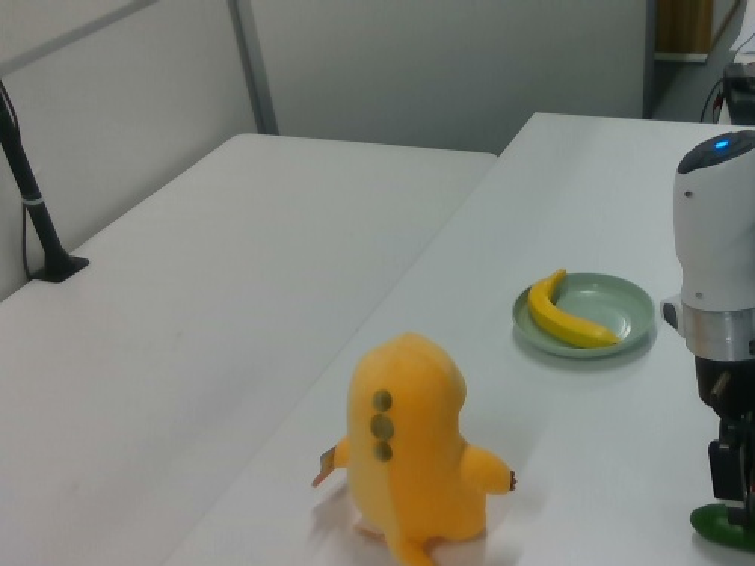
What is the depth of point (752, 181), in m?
0.720
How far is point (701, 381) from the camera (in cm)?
82.9
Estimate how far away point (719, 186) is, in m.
0.722
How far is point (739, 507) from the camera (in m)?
0.846
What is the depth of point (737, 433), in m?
0.821
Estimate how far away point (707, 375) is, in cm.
81.3
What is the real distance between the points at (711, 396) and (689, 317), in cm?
7.7
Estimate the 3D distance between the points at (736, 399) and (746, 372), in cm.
2.8
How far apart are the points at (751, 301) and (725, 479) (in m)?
0.164
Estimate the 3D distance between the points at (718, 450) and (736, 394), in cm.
5.1
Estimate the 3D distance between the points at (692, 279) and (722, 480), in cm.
18.2
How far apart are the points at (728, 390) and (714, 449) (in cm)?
5.3
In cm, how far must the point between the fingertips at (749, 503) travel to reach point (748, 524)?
4.1
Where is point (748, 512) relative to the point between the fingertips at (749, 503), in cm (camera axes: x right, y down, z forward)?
-1.4, 0.2, -4.3
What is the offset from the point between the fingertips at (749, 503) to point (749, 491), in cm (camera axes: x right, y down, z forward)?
-1.6, -2.0, -5.7
